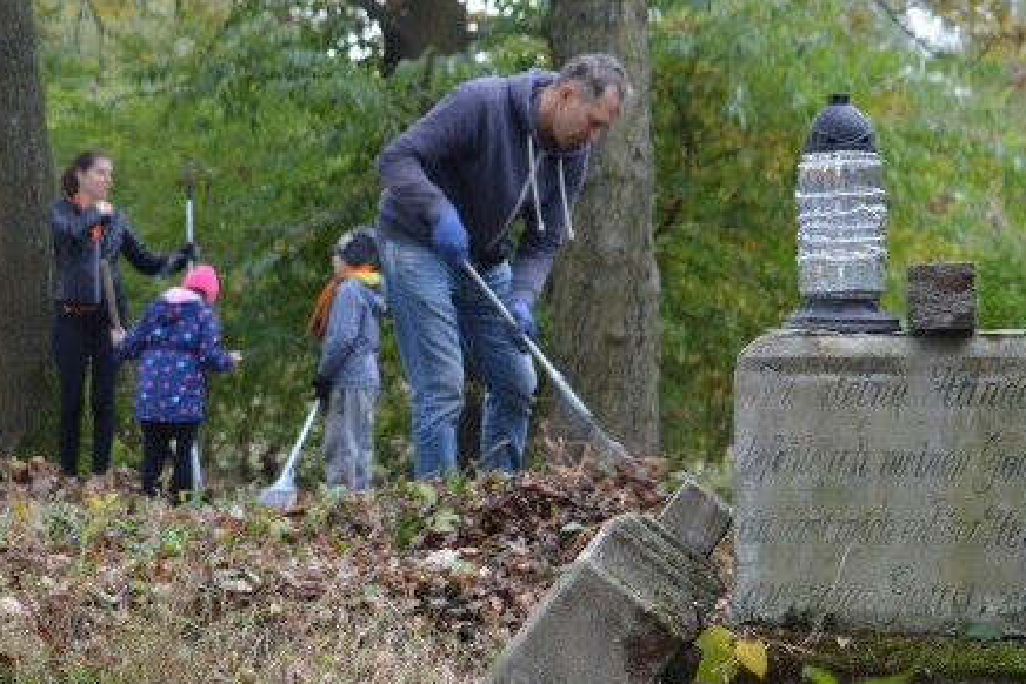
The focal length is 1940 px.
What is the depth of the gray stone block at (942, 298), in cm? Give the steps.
Endpoints: (941, 261), (941, 335)
Actual size ≈ 18.2 cm
Size in the image = 335 - 261 = 74 px
Distance from the camera = focal length × actual size / size in the image = 1940 × 18.2 / 74 = 477.1 cm
